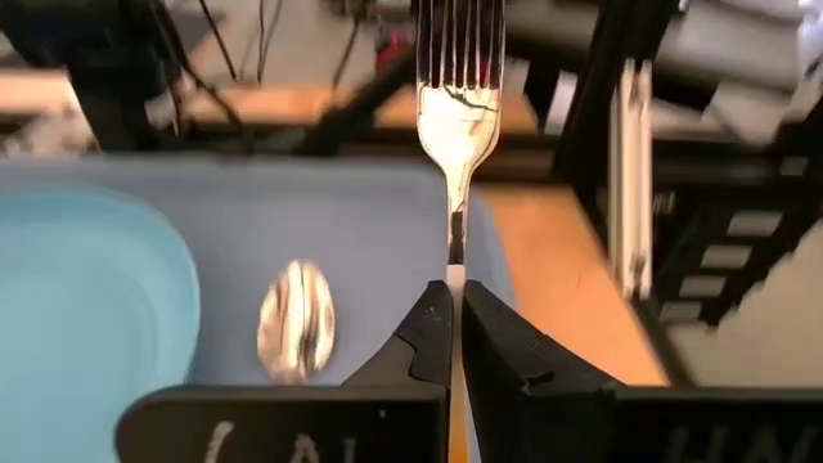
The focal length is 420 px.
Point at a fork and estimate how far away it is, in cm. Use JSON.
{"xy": [461, 32], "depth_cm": 10.2}
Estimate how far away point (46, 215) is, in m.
0.260
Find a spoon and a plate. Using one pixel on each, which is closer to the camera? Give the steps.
Spoon: pixel (296, 329), depth ≈ 21.8 cm
Plate: pixel (100, 288), depth ≈ 24.1 cm
Compare the depths: 21.8 < 24.1
Closer to the camera: spoon
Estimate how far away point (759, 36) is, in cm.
47.0
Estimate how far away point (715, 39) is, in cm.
45.6
